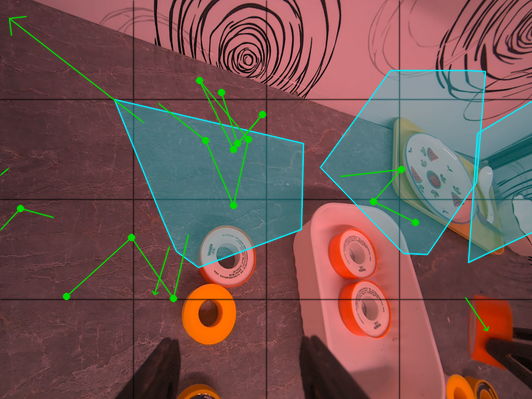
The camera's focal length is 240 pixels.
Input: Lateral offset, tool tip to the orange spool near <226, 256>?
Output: left by 1.7cm
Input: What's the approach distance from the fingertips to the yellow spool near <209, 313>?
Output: 13.7cm
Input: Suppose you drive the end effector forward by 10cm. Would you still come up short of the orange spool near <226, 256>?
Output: yes
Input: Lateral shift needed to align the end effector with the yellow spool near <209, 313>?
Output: left by 3.5cm
